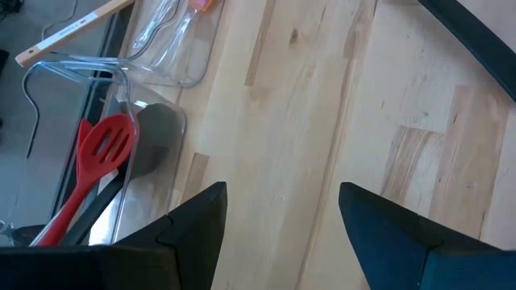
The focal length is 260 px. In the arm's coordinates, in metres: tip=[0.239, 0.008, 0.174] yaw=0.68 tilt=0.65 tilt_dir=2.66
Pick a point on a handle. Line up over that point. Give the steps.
Handle: at (31, 55)
Going straight down, the gripper lands at: (319, 202)
Offset right in the picture ≈ -0.289 m
Offset up in the picture ≈ 0.156 m
Picture right, in the arm's axes = (cos(yaw), sin(yaw)) = (cos(0.68), sin(0.68)) = (0.778, 0.629)
Picture up, in the arm's axes = (-sin(yaw), cos(yaw)) = (-0.629, 0.778)
Move = offset right · picture right + offset up · picture up = -0.289 · (0.778, 0.629) + 0.156 · (-0.629, 0.778) = (-0.323, -0.060) m
Goal = tip + move = (0.239, 0.008) + (-0.323, -0.060) = (-0.084, -0.052) m
Distance to move = √((-0.323)² + (-0.060)²) = 0.329 m
Lined up to begin with (within 0.02 m)? 0.329 ≥ 0.02, so no
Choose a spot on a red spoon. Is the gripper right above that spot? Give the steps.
Red spoon: at (106, 145)
Going straight down, the gripper lands at: (319, 202)
Offset right in the picture ≈ -0.241 m
Offset up in the picture ≈ 0.069 m
Picture right, in the arm's axes = (cos(yaw), sin(yaw)) = (cos(0.68), sin(0.68)) = (0.778, 0.629)
Picture up, in the arm's axes = (-sin(yaw), cos(yaw)) = (-0.629, 0.778)
Move = offset right · picture right + offset up · picture up = -0.241 · (0.778, 0.629) + 0.069 · (-0.629, 0.778) = (-0.231, -0.098) m
Goal = tip + move = (0.239, 0.008) + (-0.231, -0.098) = (0.008, -0.090) m
Distance to move = √((-0.231)² + (-0.098)²) = 0.251 m
Lined up (within 0.02 m)? 0.251 ≥ 0.02, so no
